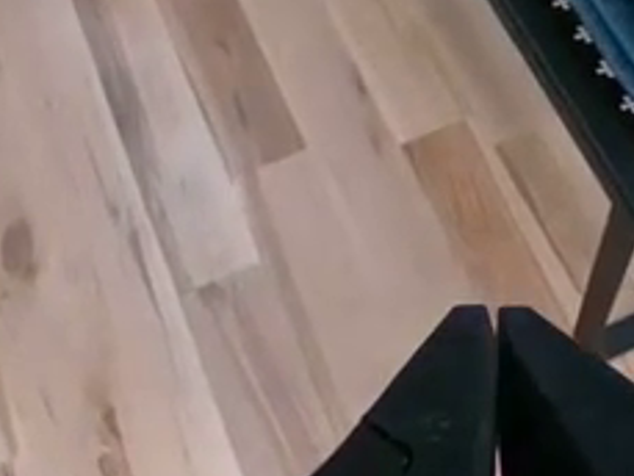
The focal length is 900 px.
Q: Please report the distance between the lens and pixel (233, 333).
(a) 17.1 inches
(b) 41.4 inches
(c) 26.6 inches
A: a
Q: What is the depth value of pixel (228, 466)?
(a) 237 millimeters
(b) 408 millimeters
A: b
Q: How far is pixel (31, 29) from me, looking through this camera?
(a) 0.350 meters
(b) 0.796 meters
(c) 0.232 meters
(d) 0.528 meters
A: d
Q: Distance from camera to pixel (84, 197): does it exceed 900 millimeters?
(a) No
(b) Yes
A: a
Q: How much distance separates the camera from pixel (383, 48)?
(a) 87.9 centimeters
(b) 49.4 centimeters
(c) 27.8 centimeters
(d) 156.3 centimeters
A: b
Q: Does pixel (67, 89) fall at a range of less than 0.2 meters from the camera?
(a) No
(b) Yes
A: a
